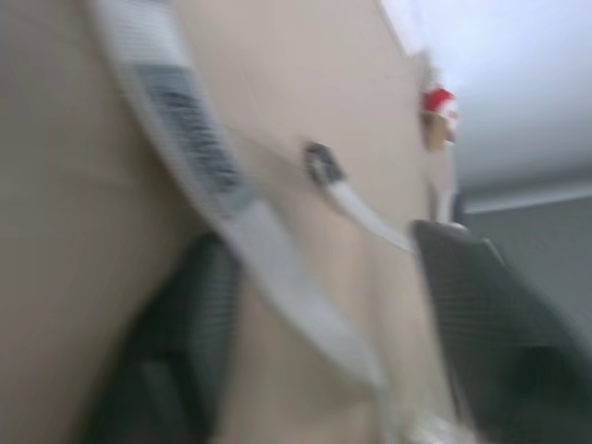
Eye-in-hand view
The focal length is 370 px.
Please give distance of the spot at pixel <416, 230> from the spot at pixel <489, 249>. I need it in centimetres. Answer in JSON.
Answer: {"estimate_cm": 3.1}
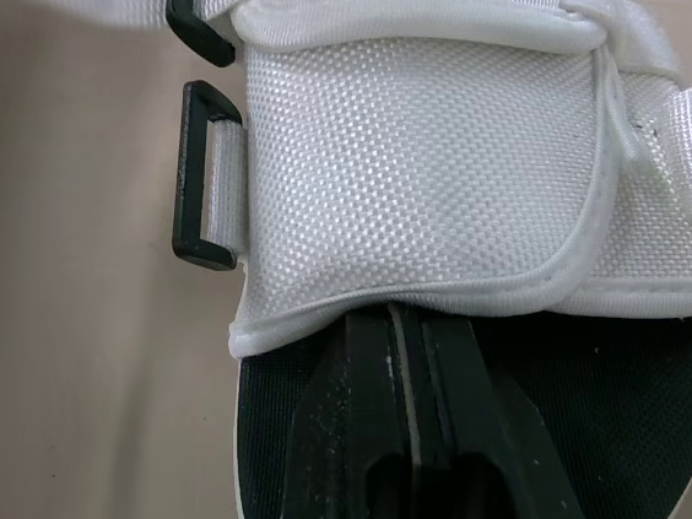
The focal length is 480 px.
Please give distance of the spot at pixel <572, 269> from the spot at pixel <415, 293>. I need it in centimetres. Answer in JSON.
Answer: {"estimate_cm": 2.3}
